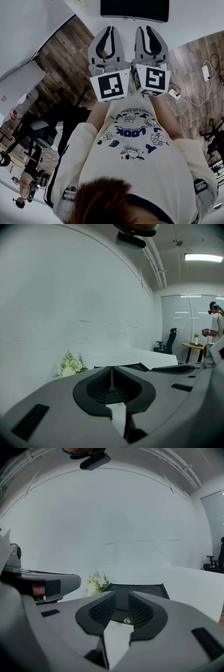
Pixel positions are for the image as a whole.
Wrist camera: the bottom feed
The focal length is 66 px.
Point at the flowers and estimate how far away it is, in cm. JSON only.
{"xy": [97, 581], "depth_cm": 34.2}
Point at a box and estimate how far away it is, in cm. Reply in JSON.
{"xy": [149, 589], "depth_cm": 22.6}
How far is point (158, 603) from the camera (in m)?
0.06
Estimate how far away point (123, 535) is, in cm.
50.9
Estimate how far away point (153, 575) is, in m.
0.50
